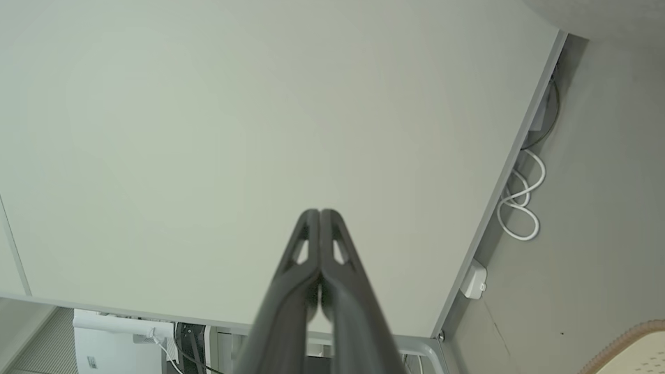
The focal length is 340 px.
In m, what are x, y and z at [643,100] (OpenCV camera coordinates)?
(0.493, -0.138, 0.543)

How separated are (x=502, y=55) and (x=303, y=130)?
1.366 ft

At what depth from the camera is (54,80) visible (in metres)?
0.65

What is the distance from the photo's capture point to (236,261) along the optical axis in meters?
0.86

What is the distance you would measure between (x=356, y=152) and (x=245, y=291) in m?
0.49

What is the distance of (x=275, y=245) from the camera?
0.84 metres

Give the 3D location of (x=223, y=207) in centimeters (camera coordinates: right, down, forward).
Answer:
(-25.6, 4.9, 79.0)

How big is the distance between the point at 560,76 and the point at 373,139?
16.48 inches

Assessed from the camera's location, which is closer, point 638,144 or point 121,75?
point 638,144

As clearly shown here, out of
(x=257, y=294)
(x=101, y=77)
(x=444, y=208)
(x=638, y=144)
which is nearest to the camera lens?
(x=638, y=144)

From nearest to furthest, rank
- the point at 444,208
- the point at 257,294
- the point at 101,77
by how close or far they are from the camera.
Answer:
the point at 101,77 < the point at 444,208 < the point at 257,294

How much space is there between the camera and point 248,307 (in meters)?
0.93

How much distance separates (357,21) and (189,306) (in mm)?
827

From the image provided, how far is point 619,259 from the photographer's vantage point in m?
0.55

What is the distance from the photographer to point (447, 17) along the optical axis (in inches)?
25.25

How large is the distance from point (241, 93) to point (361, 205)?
14.20 inches

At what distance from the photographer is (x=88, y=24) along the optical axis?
23.89 inches

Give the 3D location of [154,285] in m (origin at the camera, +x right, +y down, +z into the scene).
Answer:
(-0.477, 0.263, 0.884)

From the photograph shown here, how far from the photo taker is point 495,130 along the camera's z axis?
2.429 feet

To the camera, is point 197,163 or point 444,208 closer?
point 197,163

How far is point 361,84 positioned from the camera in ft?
2.25

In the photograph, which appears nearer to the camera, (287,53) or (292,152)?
(287,53)

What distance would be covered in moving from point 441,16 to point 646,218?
1.546ft
